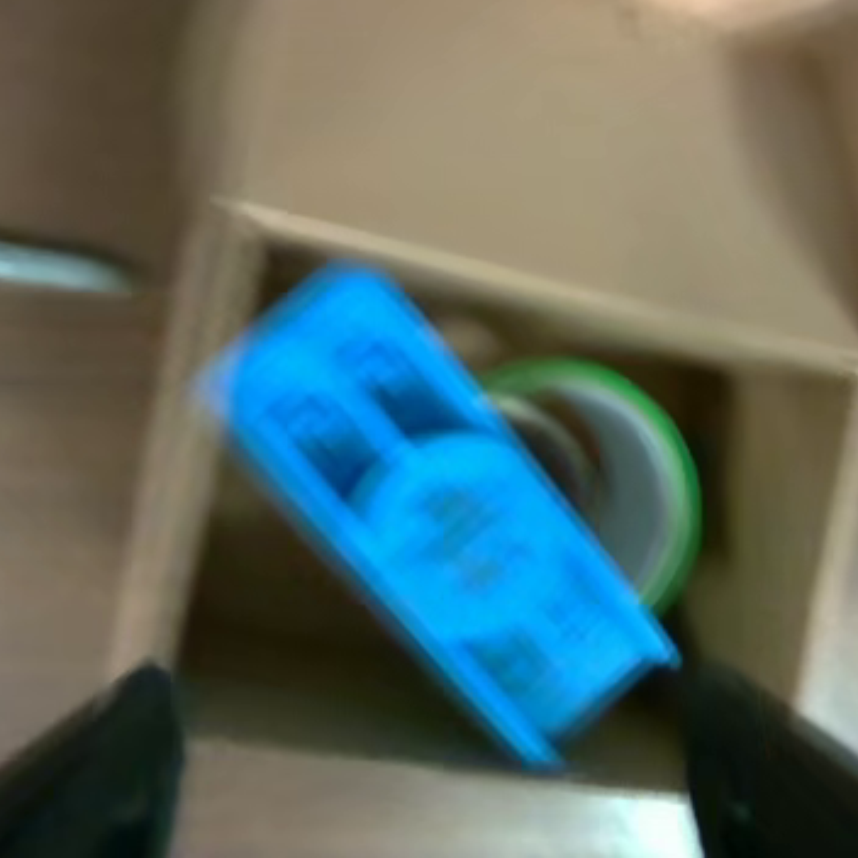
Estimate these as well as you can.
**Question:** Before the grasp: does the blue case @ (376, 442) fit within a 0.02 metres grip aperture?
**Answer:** No

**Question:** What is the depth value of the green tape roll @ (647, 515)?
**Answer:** 0.257 metres

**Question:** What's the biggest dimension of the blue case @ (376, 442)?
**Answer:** 0.149 metres

